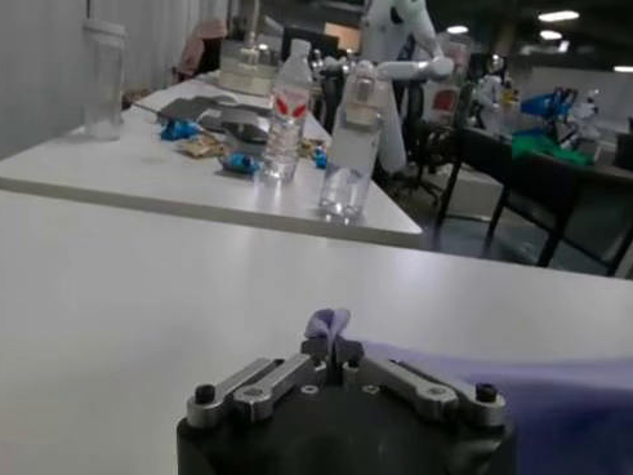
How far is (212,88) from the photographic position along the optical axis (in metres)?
2.003

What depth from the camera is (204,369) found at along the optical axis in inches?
10.94

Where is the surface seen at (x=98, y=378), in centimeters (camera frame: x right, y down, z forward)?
(-13.2, 8.6, 25.2)

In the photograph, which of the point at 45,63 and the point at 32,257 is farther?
the point at 45,63

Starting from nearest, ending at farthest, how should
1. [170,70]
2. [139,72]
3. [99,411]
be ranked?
[99,411], [139,72], [170,70]

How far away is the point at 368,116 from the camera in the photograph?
1.909 ft

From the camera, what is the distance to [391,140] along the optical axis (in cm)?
222.0

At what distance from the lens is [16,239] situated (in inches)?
14.86

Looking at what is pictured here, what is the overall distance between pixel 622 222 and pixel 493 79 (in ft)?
13.377

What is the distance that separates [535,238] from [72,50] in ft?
11.788

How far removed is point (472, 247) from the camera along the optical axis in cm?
310.7

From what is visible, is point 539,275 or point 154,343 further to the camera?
point 539,275

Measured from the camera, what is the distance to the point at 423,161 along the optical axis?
3.846m

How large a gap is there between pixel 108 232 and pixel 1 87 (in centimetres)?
187.6

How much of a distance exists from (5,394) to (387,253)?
397mm

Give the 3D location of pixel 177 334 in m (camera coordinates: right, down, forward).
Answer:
(-0.101, 0.070, 0.304)

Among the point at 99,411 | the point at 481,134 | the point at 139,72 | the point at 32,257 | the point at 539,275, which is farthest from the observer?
the point at 139,72

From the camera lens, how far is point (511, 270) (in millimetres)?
553

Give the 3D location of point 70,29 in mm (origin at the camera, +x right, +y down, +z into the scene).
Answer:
(-1365, -1150, 2318)

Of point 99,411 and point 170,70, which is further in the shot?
point 170,70

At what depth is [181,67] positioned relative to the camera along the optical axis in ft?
15.127

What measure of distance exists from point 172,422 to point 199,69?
491.9 centimetres

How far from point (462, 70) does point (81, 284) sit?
219.20 inches
